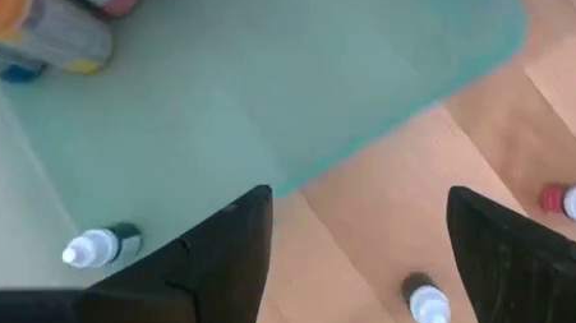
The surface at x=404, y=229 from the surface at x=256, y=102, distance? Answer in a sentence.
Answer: Going straight from the surface at x=404, y=229 to the surface at x=256, y=102 covers 108 mm.
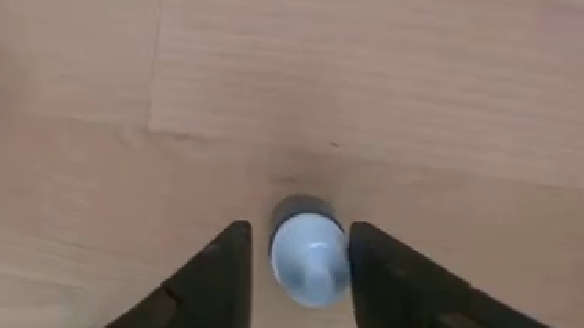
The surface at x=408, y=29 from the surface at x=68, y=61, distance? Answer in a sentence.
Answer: Going straight from the surface at x=408, y=29 to the surface at x=68, y=61 covers 93 mm.
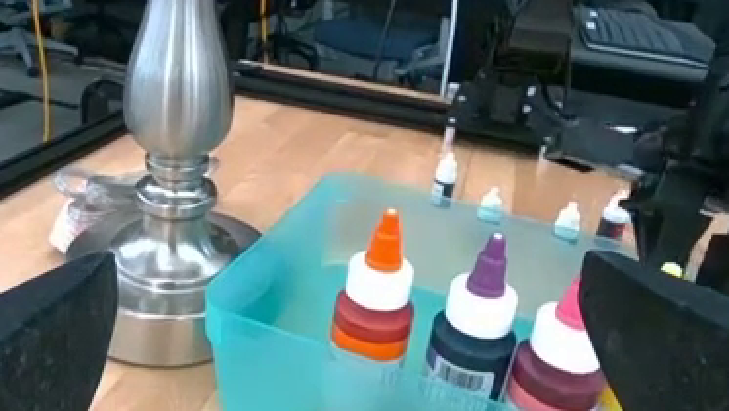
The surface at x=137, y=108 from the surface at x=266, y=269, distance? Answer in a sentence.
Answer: Going straight from the surface at x=137, y=108 to the surface at x=266, y=269 covers 109 mm.
